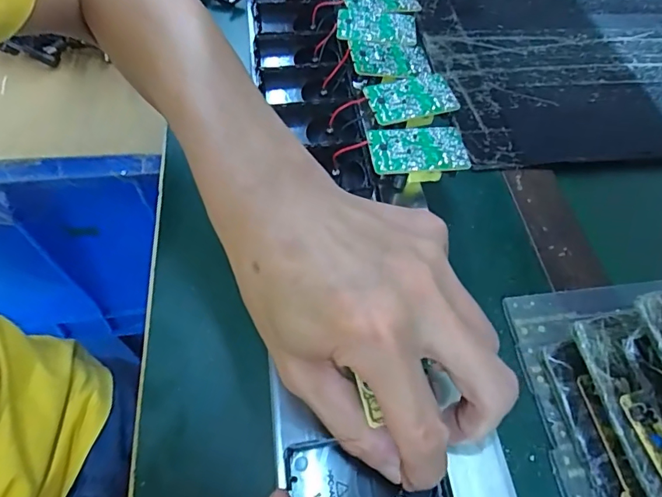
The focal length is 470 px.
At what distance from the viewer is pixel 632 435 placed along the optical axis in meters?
0.25

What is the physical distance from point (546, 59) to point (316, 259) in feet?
1.42

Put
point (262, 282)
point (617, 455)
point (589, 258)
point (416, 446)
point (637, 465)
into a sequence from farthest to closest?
point (589, 258) → point (617, 455) → point (637, 465) → point (262, 282) → point (416, 446)

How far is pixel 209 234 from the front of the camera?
39.0cm

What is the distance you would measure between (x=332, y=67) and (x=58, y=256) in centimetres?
39.0

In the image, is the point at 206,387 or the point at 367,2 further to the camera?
the point at 367,2

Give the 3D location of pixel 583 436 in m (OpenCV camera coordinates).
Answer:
(0.153, 0.113, 0.280)

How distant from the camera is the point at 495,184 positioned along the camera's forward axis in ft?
1.32

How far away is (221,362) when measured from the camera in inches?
12.94

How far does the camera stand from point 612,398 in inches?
10.27

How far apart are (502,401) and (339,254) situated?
8.6 centimetres

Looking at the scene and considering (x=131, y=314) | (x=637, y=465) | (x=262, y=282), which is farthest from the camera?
(x=131, y=314)

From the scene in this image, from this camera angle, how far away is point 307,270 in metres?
0.18

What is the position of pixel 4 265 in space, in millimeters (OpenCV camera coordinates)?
(-343, 15, 529)

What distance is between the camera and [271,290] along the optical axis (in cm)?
19.4

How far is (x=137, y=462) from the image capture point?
0.967ft

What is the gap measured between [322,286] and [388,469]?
0.290ft

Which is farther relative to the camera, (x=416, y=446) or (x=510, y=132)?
(x=510, y=132)

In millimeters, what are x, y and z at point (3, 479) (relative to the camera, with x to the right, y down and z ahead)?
(-213, 150, 340)

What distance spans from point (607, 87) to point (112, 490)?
579mm

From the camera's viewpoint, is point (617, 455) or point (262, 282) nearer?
point (262, 282)

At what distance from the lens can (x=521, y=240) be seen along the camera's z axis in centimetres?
37.0

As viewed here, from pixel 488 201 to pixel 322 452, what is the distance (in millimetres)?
244
